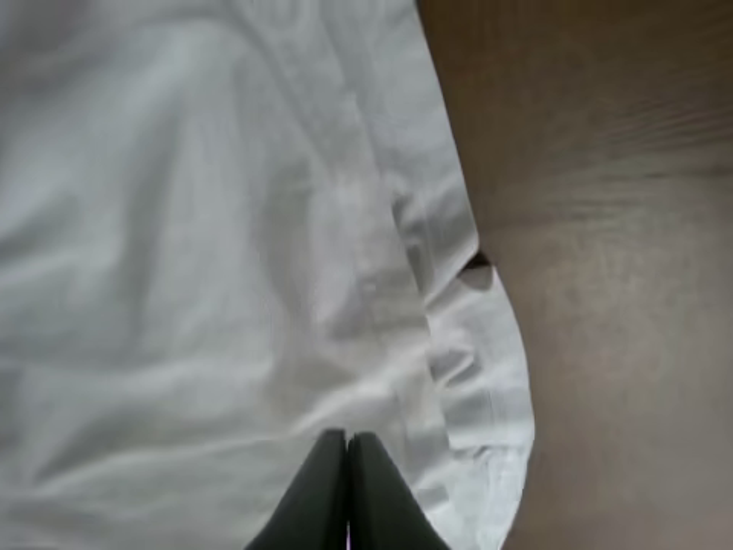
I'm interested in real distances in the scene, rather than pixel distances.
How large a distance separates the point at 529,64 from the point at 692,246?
0.108 meters

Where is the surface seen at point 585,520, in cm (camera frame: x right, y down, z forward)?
(13.0, 14.6, 29.8)

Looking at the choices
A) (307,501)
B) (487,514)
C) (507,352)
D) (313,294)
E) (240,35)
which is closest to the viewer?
(307,501)

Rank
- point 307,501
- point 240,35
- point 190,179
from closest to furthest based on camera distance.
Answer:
point 307,501 → point 240,35 → point 190,179

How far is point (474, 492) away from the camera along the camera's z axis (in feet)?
0.923

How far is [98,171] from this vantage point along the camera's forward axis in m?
0.182

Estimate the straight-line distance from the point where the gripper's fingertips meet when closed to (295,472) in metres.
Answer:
0.189

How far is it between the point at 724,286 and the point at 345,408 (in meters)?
0.180

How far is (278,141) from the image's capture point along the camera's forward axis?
0.593 feet

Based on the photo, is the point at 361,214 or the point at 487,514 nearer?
the point at 361,214

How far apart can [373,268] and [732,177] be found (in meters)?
0.145

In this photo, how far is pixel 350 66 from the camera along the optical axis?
170 millimetres

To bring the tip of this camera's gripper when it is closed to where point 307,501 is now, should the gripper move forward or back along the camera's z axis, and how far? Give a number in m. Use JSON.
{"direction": "back", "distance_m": 0.030}

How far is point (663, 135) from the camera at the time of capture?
188 millimetres

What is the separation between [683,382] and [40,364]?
309 mm

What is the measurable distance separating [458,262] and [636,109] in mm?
85

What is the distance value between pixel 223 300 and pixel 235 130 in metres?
0.073

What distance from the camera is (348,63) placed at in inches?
6.68

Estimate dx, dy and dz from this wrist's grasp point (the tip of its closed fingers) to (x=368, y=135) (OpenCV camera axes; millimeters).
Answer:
(5, -86, 87)

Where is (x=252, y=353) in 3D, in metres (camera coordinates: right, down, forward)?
(-0.052, 0.036, 0.226)

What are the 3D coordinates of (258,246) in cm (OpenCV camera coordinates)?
(-4.4, -1.2, 20.1)

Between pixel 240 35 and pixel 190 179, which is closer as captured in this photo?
pixel 240 35

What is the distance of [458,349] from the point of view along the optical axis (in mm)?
231

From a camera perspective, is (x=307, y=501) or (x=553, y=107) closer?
(x=307, y=501)

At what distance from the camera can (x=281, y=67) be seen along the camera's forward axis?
0.169m

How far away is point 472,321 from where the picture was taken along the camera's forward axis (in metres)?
0.224

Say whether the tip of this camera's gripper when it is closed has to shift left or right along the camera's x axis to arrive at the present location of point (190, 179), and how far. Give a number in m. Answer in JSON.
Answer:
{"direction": "left", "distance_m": 0.063}
